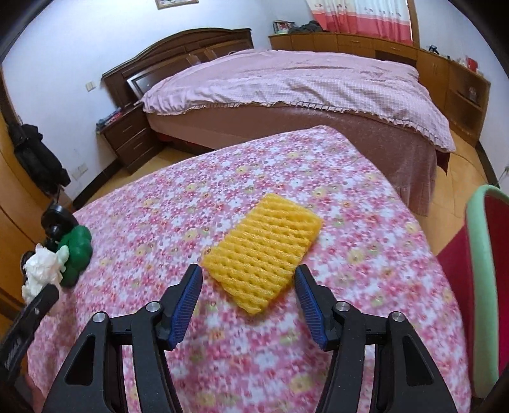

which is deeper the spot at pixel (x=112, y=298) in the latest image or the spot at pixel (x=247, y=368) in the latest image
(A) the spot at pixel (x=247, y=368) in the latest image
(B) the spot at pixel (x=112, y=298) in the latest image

(B)

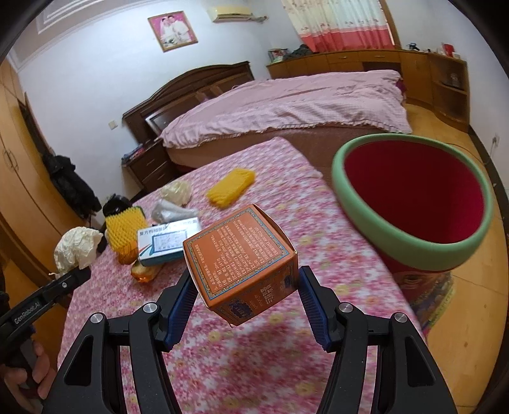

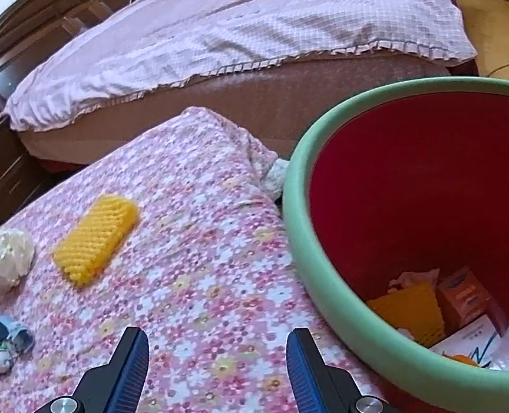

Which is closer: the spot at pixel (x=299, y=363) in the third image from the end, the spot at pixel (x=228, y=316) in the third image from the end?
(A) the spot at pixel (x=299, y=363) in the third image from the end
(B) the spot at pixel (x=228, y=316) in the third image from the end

(A)

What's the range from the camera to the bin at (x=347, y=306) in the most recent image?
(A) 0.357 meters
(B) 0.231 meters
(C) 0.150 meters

(C)

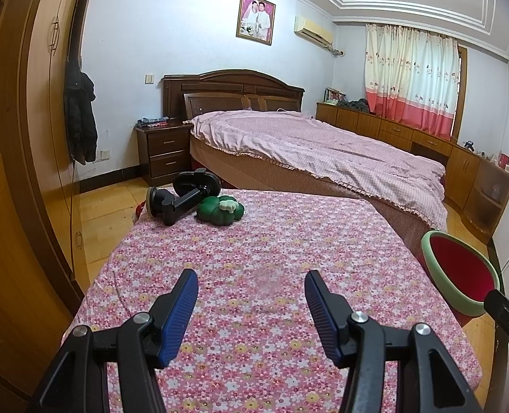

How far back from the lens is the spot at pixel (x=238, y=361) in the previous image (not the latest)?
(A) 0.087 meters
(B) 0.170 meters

(B)

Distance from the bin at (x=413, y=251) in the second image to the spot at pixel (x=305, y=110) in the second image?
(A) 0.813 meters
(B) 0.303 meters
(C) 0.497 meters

(A)

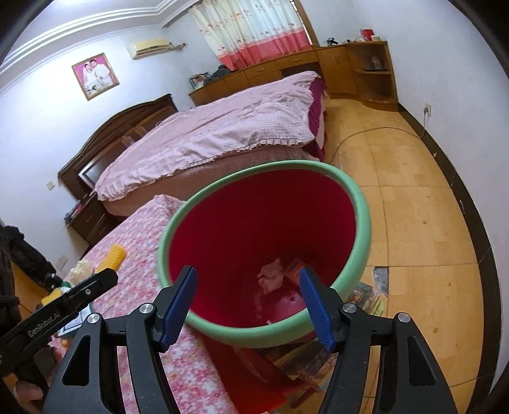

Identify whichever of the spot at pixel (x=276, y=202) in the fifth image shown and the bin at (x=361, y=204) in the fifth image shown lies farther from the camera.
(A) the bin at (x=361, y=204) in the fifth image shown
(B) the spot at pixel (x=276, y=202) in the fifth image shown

(B)

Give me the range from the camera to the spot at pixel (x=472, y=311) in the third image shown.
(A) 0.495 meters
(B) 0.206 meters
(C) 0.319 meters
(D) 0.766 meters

(C)

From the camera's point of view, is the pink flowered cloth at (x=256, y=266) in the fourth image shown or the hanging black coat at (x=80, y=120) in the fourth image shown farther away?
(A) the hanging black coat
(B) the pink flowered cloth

(A)

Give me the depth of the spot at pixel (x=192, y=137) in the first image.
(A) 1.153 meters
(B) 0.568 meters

(A)

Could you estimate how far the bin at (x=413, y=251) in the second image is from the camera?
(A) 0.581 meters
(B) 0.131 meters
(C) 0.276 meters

(B)

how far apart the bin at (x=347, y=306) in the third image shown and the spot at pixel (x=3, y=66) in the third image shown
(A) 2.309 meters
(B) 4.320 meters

(A)

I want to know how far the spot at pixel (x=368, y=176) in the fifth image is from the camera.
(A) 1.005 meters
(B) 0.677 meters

(A)

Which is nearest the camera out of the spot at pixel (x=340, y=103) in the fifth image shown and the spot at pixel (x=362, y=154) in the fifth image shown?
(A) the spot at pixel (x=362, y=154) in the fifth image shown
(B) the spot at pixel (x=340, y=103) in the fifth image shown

(A)

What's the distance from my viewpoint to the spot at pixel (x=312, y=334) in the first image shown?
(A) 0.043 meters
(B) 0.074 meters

(B)

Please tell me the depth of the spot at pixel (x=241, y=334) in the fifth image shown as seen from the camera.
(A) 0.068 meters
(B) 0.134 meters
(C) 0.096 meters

(B)

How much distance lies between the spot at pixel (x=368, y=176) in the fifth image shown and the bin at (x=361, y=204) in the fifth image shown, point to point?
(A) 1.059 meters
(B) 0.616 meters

(A)

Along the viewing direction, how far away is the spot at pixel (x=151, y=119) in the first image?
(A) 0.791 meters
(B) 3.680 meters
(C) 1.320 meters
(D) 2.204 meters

(C)

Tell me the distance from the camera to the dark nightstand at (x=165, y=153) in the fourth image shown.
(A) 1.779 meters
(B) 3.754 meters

(A)

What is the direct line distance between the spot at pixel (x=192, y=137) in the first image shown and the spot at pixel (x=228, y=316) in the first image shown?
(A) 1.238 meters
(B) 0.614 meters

(A)

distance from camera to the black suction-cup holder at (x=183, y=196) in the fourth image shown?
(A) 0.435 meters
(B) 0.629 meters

(A)

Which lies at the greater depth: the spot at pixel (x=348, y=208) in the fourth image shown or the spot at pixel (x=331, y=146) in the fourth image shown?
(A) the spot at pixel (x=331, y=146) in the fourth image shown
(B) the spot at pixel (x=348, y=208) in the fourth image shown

(A)

